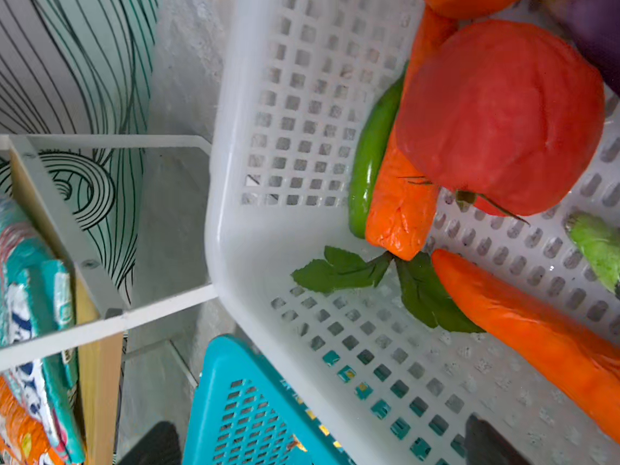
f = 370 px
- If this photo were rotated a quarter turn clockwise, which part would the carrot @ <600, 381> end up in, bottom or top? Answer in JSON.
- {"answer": "bottom"}
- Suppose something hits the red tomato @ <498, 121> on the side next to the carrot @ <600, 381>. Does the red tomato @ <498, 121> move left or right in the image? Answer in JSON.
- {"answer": "left"}
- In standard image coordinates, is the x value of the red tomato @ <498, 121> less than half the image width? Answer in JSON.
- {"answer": "no"}
